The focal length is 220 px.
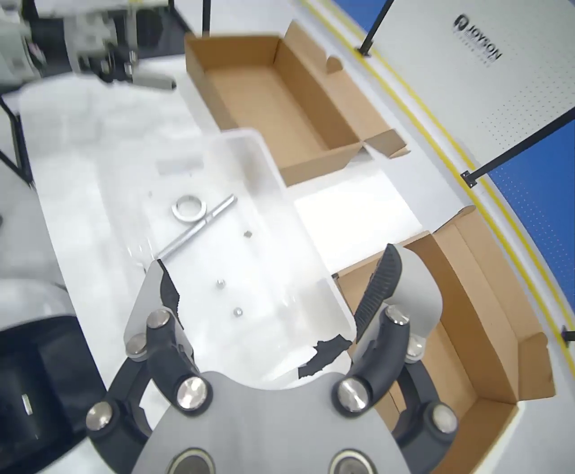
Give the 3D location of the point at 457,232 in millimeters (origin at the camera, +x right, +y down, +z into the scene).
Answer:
(380, 1, 449)

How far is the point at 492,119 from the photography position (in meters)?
1.173

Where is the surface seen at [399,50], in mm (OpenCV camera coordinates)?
(828, -1281, 1410)

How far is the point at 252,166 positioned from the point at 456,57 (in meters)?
1.705

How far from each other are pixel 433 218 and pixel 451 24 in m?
1.164

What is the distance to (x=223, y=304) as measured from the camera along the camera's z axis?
297mm

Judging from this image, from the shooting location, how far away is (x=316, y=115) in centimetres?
44.9

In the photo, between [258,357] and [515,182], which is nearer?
[258,357]

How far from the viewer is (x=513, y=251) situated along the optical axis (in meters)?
1.294

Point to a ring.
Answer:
(188, 210)

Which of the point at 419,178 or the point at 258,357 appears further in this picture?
the point at 419,178

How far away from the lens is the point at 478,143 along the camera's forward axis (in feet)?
4.214

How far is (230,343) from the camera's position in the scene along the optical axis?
0.282 m

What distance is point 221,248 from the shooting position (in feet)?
1.059

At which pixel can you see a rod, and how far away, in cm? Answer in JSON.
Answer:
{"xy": [198, 226], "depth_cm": 32.0}

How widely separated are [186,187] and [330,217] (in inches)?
9.90

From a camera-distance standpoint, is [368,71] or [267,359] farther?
[368,71]

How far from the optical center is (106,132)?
0.326 meters

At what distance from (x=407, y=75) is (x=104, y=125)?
1890mm
